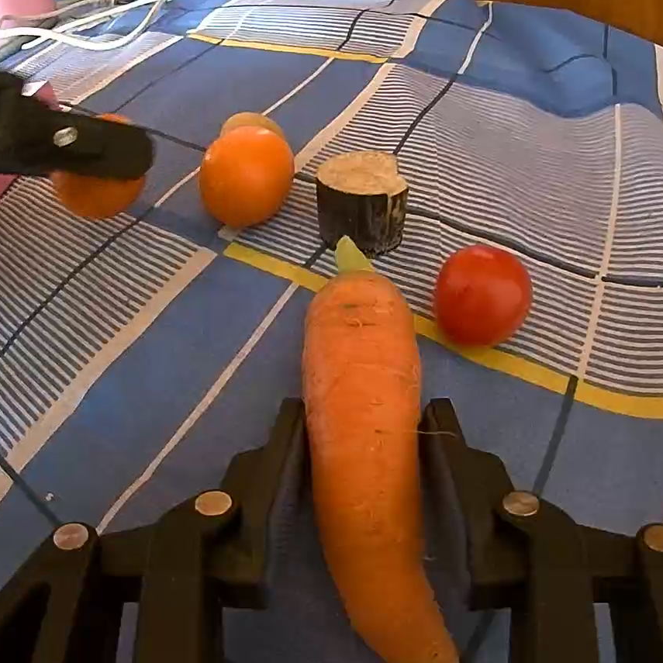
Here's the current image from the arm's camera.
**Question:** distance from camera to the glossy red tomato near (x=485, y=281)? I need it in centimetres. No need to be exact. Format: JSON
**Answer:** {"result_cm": 13}

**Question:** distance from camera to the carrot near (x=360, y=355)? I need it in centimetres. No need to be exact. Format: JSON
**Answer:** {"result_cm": 11}

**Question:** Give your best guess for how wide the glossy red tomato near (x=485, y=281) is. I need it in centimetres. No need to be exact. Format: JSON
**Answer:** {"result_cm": 3}

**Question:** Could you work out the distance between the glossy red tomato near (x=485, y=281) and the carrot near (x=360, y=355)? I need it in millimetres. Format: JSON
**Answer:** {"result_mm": 43}

